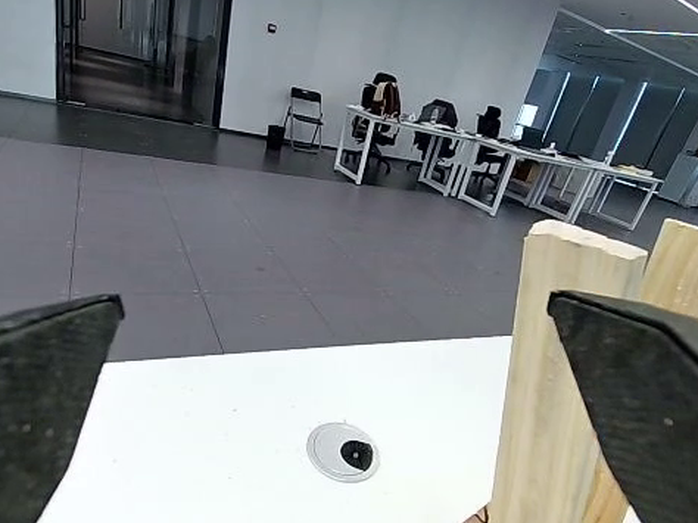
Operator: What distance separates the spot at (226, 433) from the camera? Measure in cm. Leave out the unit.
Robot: 34.2
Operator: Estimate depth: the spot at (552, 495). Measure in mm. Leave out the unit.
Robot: 188
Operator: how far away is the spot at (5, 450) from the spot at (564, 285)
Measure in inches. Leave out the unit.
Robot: 6.3
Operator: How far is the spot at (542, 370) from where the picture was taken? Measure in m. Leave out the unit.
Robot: 0.177
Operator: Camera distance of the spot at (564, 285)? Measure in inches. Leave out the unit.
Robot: 6.3
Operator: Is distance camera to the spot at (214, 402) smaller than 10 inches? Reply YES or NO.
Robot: NO.
